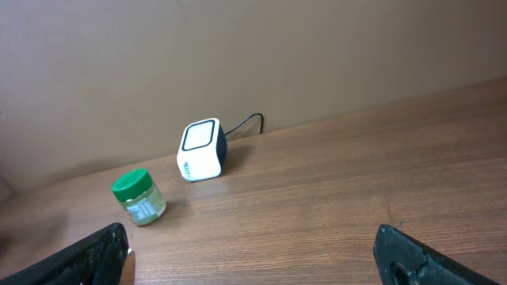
Would a line sliding down from the top of the photo reach the green-lidded jar before the white barcode scanner? -> no
If the green-lidded jar were pushed sideways toward the image's middle, would it go left or right? -> right
Which side edge of the image, left or right, would the green-lidded jar reach if pushed sideways along the longest route out? -> right
